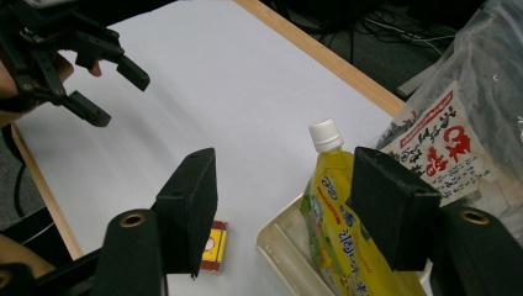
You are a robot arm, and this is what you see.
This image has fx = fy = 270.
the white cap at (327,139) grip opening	19 millimetres
